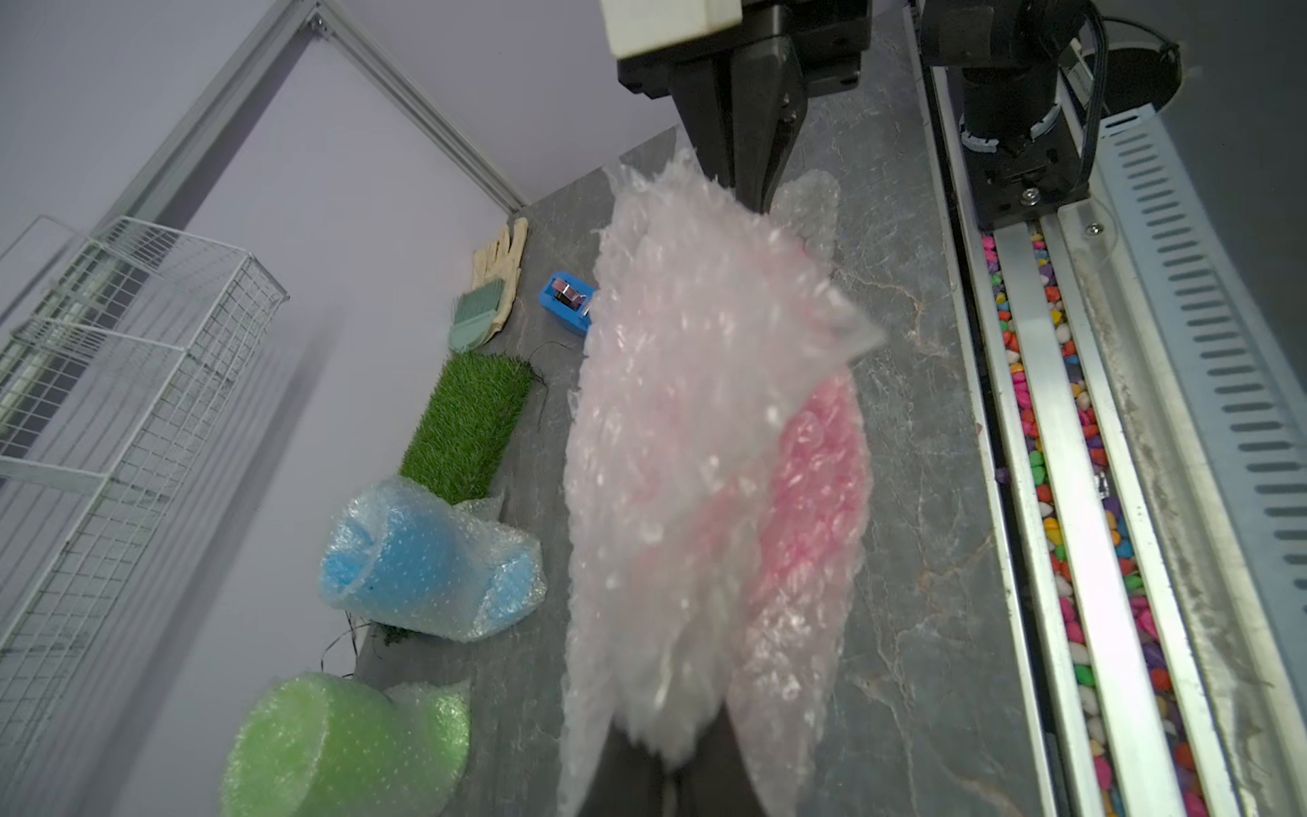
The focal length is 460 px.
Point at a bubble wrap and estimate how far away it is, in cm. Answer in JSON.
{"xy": [429, 568], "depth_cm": 38.4}
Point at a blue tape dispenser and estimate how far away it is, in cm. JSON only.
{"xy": [565, 296], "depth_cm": 59.0}
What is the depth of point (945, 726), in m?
0.267
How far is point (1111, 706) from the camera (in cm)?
23.9
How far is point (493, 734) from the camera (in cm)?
43.4
